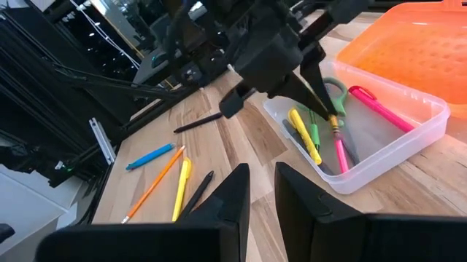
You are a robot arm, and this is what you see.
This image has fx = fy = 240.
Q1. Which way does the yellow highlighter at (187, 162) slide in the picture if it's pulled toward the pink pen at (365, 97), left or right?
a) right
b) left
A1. a

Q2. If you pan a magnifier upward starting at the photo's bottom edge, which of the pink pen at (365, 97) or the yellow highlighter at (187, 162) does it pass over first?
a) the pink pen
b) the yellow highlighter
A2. b

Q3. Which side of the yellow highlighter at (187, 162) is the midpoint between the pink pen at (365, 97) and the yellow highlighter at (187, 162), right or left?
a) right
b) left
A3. a

